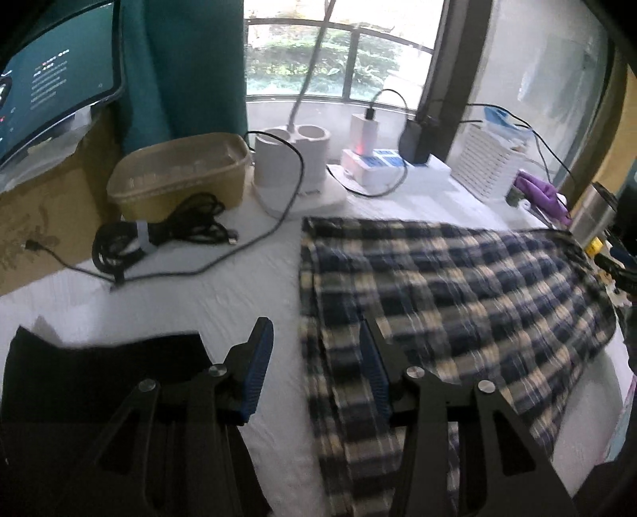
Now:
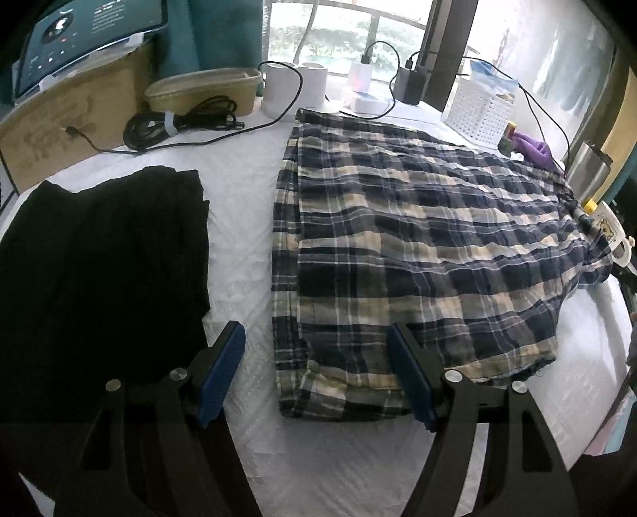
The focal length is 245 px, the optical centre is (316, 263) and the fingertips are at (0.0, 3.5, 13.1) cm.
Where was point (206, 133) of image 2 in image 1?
[193, 251]
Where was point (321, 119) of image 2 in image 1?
[335, 230]
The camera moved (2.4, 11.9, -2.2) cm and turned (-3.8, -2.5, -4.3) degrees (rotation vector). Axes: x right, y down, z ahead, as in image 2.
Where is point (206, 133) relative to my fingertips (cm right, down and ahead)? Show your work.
Match in image 1: (193, 251)
Lens distortion: too large to triangulate
Depth by eye ≈ 23.9 cm
Right of the camera ≈ -13.1 cm
Down from the camera ≈ -15.5 cm
Offset = (right, down, depth) - fingertips = (-13.1, -15.5, 23.9) - (0.0, 3.5, 13.1) = (-13.1, -19.0, 10.8) cm
Between the fingers? no
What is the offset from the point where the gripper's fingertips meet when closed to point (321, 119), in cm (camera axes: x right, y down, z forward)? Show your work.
Match in image 1: (335, 230)
Lens distortion: too large to triangulate
Depth by eye ≈ 24.3 cm
Right of the camera ≈ 0.6 cm
Down from the camera ≈ -16.3 cm
Offset = (right, down, depth) - fingertips = (0.6, -16.3, 24.3) - (0.0, 3.5, 13.1) = (0.6, -19.8, 11.2) cm
Between the fingers? no
